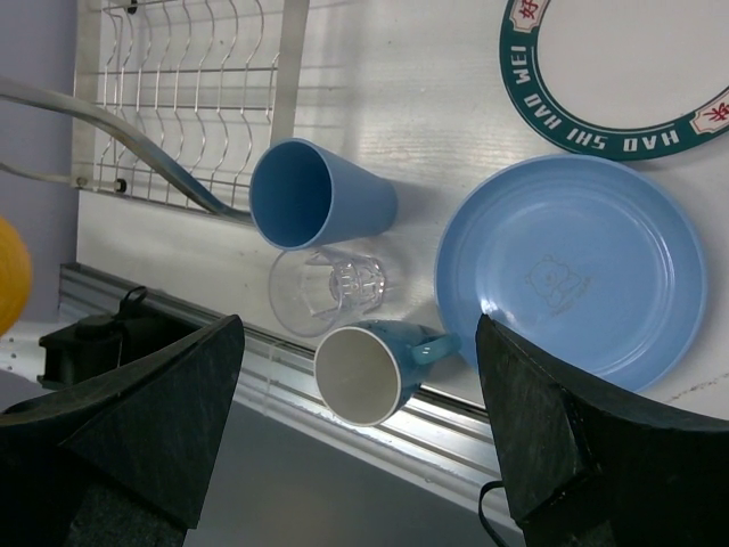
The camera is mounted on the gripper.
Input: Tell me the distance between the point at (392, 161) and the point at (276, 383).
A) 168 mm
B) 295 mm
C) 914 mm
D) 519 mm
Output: B)
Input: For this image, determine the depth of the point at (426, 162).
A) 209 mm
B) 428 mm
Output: B)
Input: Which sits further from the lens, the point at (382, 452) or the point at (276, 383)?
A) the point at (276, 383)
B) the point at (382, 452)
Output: A)
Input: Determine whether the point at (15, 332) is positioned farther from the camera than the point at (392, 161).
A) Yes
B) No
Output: A)
